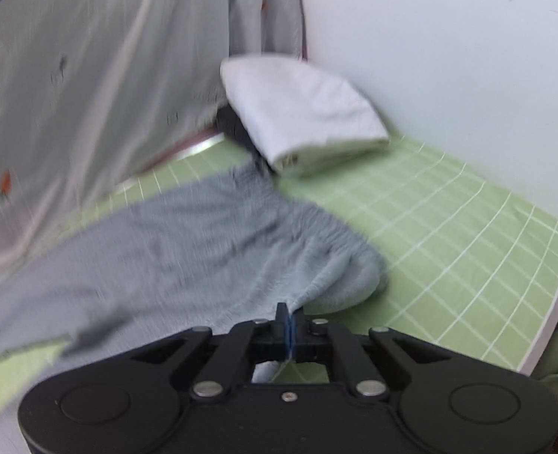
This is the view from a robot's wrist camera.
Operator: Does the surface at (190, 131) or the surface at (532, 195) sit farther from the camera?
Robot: The surface at (190, 131).
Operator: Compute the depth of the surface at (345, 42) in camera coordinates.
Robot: Roughly 49.0 cm.
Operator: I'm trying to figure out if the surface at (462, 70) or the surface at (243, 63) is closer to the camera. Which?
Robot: The surface at (462, 70).
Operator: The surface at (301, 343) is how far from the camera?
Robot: Roughly 8.7 cm.
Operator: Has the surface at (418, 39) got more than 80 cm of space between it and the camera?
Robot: No.
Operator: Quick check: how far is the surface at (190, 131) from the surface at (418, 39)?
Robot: Roughly 45.8 cm.
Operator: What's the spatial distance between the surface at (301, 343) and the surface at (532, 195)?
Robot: Roughly 41.9 cm.
